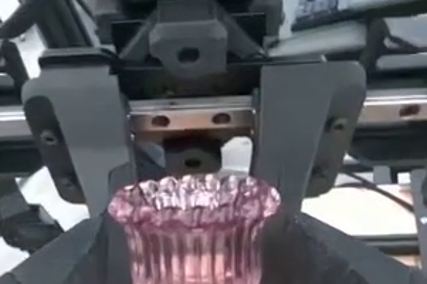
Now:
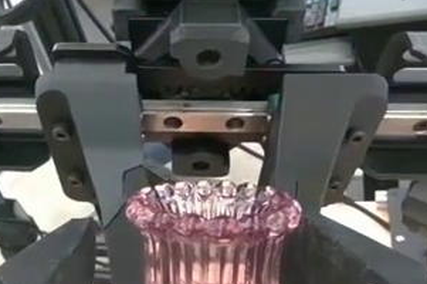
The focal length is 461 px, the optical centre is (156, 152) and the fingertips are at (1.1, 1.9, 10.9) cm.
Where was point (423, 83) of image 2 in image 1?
[408, 67]
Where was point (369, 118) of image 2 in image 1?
[349, 106]
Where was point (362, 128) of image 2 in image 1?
[343, 116]
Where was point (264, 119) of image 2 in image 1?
[250, 113]
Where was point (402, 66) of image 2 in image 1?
[383, 52]
